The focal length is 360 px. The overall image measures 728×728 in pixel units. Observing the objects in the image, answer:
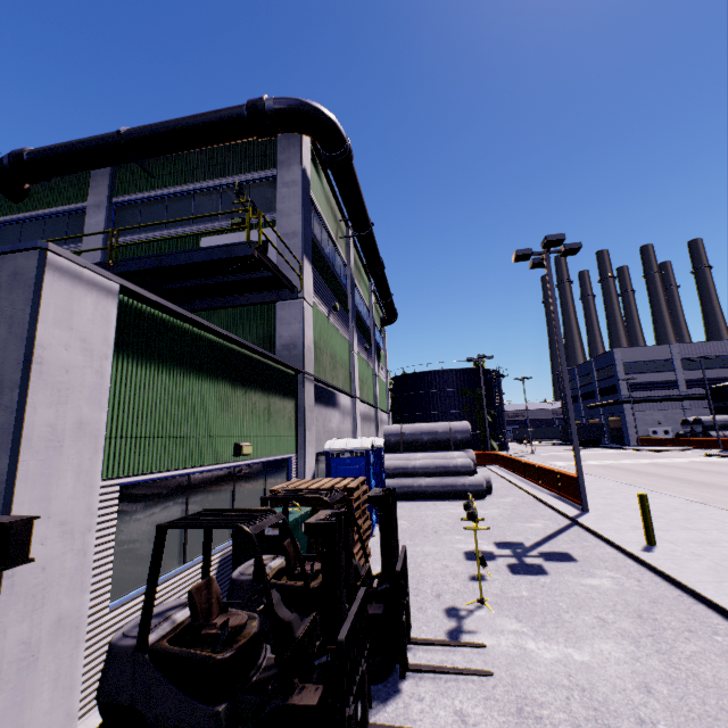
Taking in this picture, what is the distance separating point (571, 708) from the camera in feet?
13.1

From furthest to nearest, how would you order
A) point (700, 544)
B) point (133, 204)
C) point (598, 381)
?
point (598, 381) → point (133, 204) → point (700, 544)

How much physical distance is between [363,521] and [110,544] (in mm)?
6003

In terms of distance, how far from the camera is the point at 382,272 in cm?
2378

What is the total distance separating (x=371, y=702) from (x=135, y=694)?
7.79 feet

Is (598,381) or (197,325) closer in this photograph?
(197,325)

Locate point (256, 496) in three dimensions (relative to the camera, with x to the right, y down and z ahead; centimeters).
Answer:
(-252, 311, 855)

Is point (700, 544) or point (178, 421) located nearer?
point (178, 421)

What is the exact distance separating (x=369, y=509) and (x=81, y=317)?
371 inches

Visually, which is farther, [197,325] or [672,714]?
[197,325]

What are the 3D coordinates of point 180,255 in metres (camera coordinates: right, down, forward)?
(-4.76, -2.82, 9.44)

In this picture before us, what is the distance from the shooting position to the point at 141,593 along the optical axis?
16.2 feet

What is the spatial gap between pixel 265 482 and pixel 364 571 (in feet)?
14.5

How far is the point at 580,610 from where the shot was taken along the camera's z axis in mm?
6121

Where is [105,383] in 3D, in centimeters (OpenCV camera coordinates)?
(-311, 24, 438)

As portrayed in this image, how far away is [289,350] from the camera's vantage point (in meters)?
11.7

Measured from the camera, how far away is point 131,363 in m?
5.07

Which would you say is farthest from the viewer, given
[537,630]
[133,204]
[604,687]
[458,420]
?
[458,420]

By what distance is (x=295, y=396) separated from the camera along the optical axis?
11172 mm

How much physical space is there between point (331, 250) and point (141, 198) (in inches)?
316

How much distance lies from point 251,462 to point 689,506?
584 inches

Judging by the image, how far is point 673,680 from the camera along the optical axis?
14.3ft

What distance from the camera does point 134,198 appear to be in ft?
47.1
